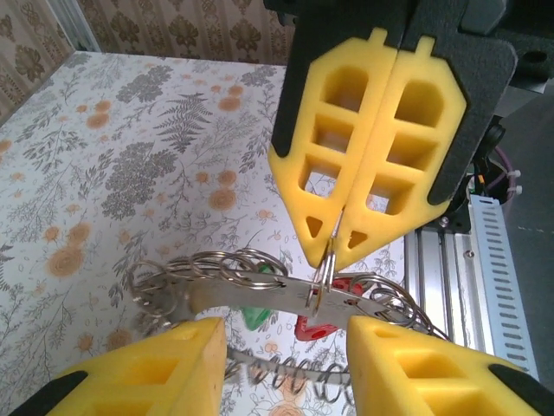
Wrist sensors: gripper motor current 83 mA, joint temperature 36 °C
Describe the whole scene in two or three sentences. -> Yellow gripper fingers with black mounts reach in from above and from the bottom edge, around a flat silver metal piece with wire loops. Behind it is a pale surface printed with grey plants and orange flowers, with small green and red objects on it. Metal rails and a light perforated strip are on the right, and patterned wallpaper is at the top.
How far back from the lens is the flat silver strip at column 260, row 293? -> about 11.4 cm
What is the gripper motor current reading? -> 83 mA
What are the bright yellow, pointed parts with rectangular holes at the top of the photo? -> Robot gripper fingers
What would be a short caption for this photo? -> Yellow grippers around looped metal piece
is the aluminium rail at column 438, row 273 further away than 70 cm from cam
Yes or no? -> no
